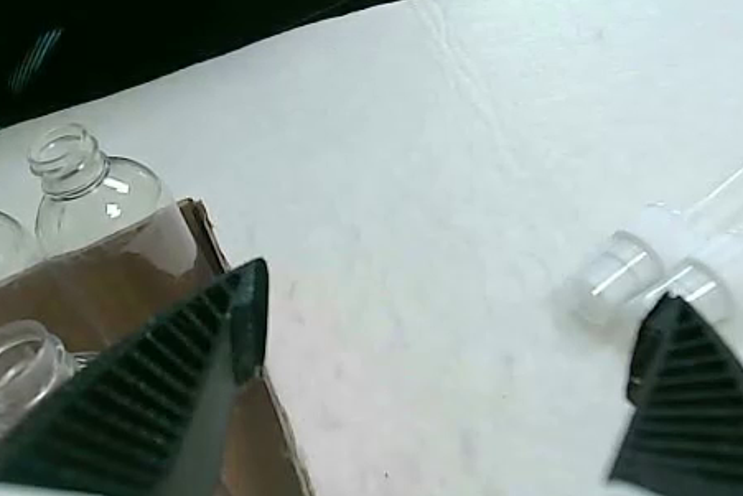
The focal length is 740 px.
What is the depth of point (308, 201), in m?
0.357
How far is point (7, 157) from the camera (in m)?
0.481
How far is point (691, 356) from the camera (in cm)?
10.1
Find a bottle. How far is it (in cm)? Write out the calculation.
Position in the image: (109, 216)
Opposite edges: (47, 254), (166, 186)
Span in the image = sqrt((166 - 47)**2 + (254 - 186)**2) = 137 px
Physical span ~ 4.0 cm
Distance = focal length * physical span / span in the image = 740 * 4.0 / 137 = 21.6 cm
